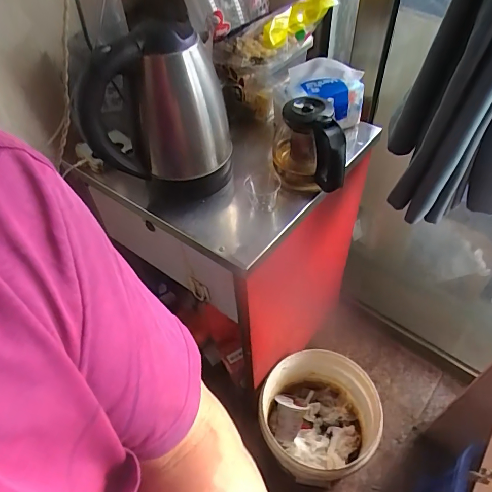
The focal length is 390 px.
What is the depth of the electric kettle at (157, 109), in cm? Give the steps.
Edges: (166, 21), (166, 193)
Real span ~ 26.2 cm
Span in the image = 193 - 21 = 172 px
Depth = focal length * real span / span in the image = 390 * 26.2 / 172 = 59.4 cm
